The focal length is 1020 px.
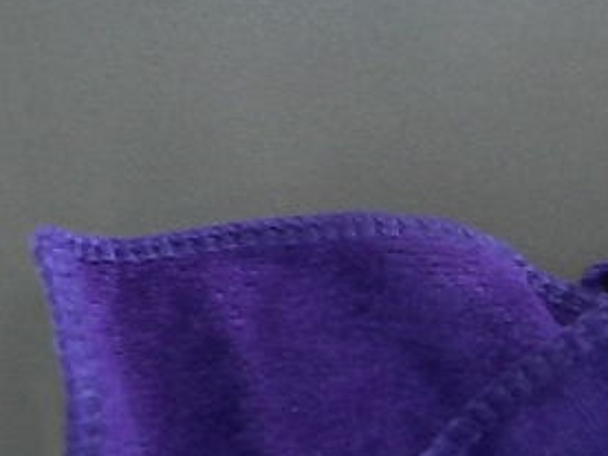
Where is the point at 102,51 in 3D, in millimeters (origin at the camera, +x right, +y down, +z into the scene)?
(-40, -35, 201)

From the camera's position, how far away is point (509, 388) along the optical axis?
6.65 inches

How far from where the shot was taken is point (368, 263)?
0.189 m

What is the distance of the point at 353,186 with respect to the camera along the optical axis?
196mm

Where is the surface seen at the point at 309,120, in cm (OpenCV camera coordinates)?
(0.1, -2.1, 19.8)

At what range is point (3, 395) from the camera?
19.4 cm

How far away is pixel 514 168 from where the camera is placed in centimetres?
19.6

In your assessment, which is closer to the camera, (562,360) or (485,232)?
(562,360)

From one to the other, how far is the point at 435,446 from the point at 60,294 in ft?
0.230

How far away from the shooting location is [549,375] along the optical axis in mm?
167

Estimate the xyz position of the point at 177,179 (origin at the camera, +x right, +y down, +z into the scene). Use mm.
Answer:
(-25, -9, 198)

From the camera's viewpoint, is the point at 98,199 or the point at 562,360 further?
the point at 98,199

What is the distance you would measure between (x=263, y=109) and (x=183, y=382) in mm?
55

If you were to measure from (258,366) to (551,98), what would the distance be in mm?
76

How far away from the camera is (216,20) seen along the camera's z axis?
0.201m

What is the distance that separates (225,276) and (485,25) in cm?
7.0

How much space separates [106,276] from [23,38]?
51mm

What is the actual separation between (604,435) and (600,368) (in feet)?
0.034

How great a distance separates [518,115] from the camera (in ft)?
0.647

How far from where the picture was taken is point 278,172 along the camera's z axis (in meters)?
0.197

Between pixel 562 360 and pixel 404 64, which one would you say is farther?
pixel 404 64
